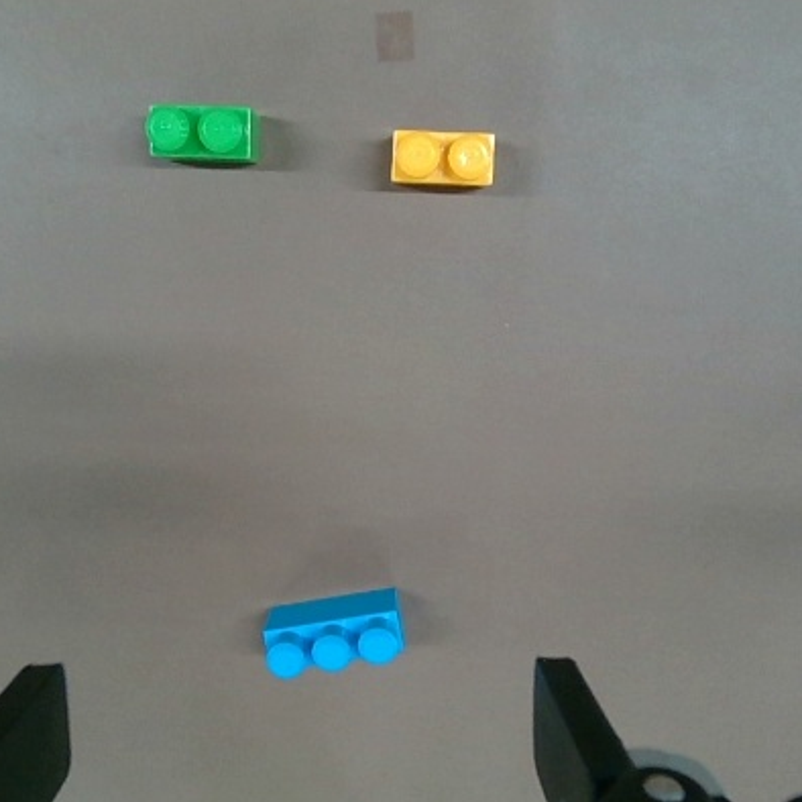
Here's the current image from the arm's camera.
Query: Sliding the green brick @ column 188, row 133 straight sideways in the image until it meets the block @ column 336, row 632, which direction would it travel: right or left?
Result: Right
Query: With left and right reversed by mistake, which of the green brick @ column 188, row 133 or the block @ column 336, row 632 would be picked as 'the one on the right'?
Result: The green brick
